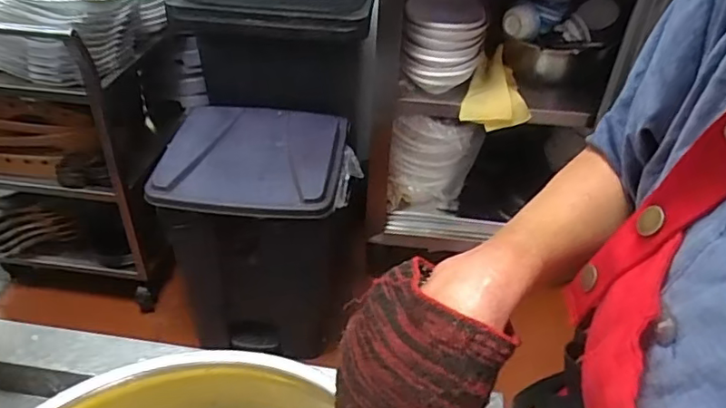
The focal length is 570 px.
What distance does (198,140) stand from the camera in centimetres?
125.7

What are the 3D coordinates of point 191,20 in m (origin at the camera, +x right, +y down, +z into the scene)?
(-0.369, -0.396, 1.223)

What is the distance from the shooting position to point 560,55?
4.802 feet

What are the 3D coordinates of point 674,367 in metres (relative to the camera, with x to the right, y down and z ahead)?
(0.120, 0.063, 0.218)

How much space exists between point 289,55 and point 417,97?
368mm

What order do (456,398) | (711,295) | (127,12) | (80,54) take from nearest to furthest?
1. (711,295)
2. (456,398)
3. (80,54)
4. (127,12)

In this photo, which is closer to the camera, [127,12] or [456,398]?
[456,398]

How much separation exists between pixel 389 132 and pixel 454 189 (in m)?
0.248

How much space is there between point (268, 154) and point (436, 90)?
0.486 m

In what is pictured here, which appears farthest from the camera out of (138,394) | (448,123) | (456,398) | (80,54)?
(448,123)

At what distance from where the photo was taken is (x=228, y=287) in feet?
4.738

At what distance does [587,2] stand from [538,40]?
14.5 cm

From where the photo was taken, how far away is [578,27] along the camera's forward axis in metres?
1.418

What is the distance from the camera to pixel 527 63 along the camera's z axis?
150.8 centimetres

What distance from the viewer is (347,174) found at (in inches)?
51.26

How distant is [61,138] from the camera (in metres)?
1.360

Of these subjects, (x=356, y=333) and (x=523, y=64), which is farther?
(x=523, y=64)

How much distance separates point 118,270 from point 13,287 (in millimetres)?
354

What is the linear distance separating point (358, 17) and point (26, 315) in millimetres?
1257

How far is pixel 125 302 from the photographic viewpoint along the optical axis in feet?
5.179

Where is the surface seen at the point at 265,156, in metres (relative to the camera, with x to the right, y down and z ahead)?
(-0.212, -0.104, 1.236)

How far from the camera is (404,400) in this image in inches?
11.27

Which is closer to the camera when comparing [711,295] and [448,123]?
[711,295]
